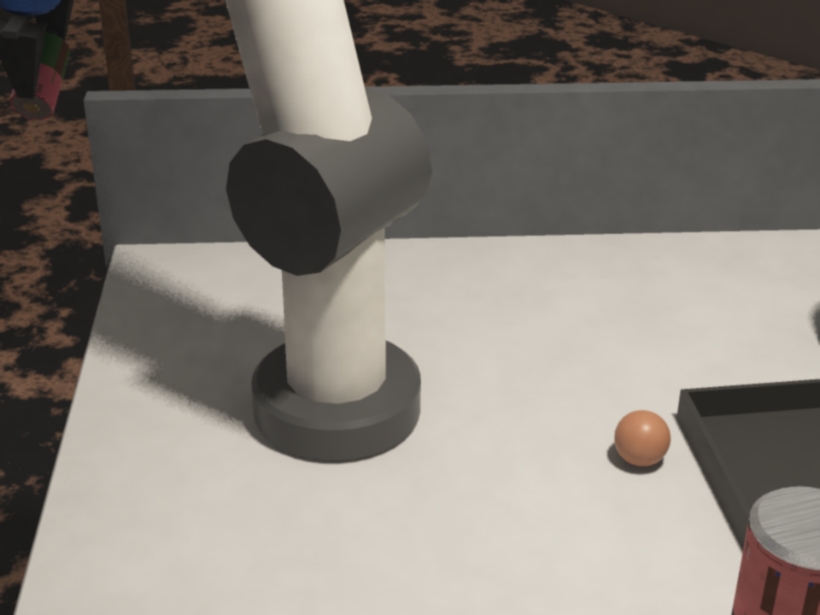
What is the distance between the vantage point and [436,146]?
1181mm

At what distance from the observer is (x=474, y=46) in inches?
146.52

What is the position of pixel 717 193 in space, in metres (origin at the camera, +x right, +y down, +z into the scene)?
(0.284, -0.105, 1.222)

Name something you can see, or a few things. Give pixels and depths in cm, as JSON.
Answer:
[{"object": "ball", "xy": [642, 437], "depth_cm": 92.2}]

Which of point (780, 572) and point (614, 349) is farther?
point (614, 349)

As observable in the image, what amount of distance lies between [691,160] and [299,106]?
48.8cm

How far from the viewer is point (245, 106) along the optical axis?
3.774 ft

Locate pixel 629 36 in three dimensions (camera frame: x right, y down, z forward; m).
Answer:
(0.629, -0.778, 3.797)

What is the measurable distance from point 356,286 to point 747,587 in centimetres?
32.9

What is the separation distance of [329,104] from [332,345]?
175mm

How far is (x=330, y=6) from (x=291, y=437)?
0.30 metres

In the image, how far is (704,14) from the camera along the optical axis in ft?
12.31

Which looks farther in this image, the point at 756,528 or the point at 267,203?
the point at 267,203

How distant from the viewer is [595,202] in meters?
1.22

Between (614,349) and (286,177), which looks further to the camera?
(614,349)

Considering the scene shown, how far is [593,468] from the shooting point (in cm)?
94.4

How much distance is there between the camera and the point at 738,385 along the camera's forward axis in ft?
3.23

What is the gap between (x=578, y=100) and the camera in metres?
1.17
